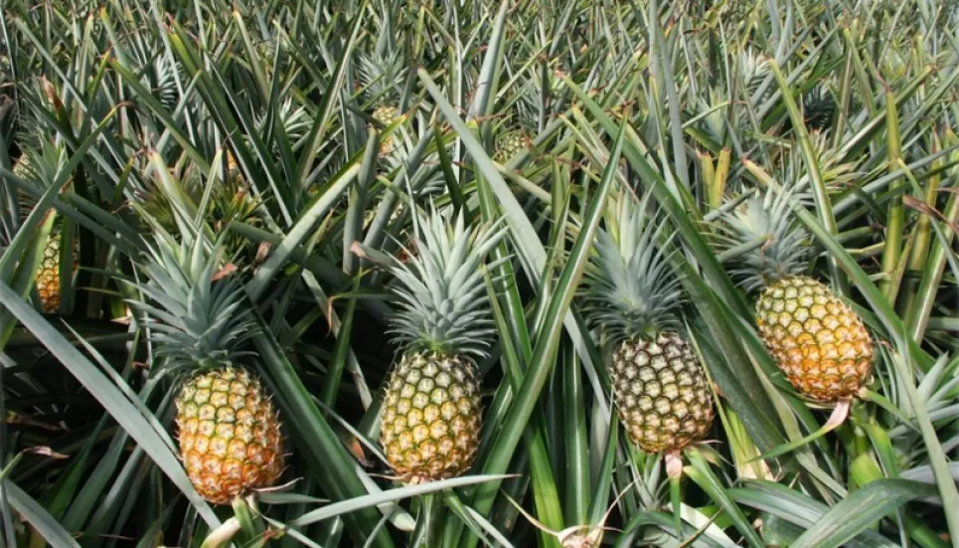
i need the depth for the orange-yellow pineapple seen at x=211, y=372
About 96.2 cm

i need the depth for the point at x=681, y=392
About 100.1 cm

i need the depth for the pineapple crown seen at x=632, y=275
About 102.3 cm

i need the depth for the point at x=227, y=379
About 95.3 cm

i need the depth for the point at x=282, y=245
About 105.6 cm

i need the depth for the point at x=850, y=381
About 99.9 cm

